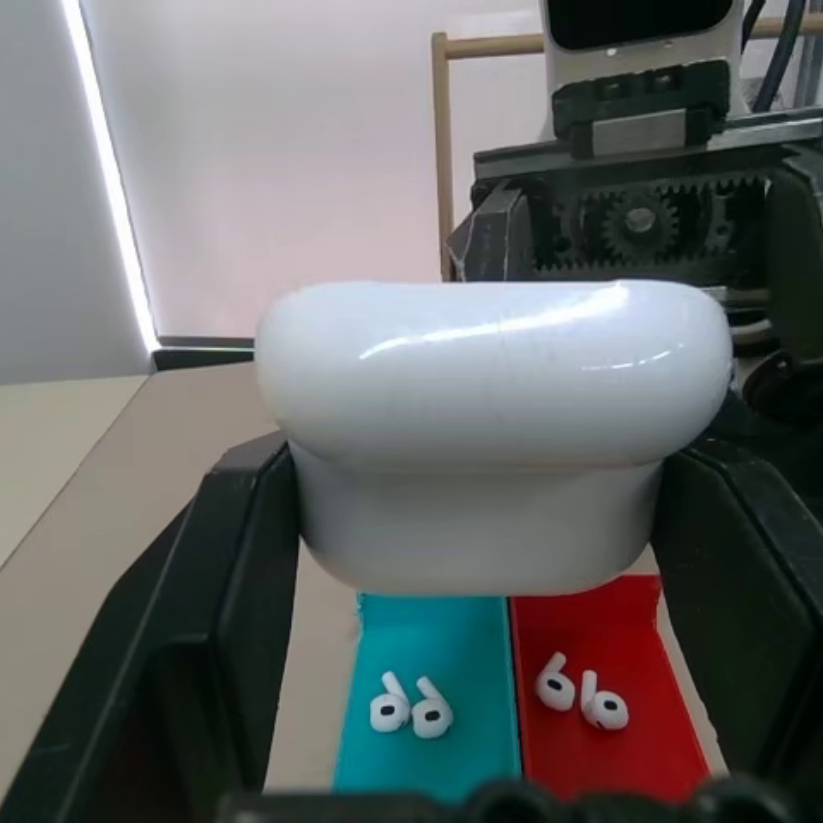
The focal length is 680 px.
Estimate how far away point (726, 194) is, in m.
0.139
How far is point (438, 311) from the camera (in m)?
0.076
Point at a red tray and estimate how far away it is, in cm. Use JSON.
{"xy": [588, 750], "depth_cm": 26.5}
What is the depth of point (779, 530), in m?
0.068
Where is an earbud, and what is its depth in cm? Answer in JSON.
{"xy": [554, 690], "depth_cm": 28.2}
